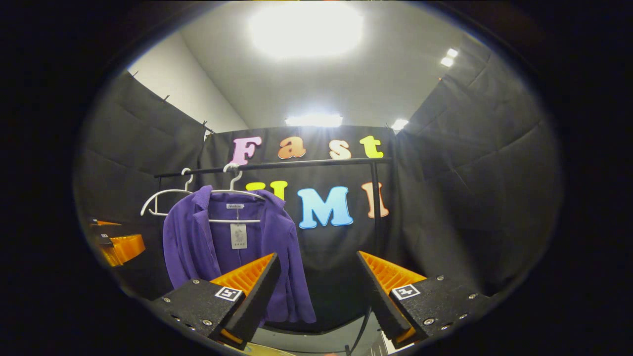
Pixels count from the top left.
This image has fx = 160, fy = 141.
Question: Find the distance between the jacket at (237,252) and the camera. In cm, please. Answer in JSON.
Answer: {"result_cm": 39.2}

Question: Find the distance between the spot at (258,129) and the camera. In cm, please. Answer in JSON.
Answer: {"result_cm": 138.4}

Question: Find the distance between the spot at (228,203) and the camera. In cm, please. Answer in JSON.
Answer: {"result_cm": 41.1}

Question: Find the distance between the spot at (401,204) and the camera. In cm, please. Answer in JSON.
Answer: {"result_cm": 97.8}

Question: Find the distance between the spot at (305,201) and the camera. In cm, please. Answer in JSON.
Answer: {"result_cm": 106.0}

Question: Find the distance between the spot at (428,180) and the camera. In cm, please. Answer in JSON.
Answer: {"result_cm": 77.0}

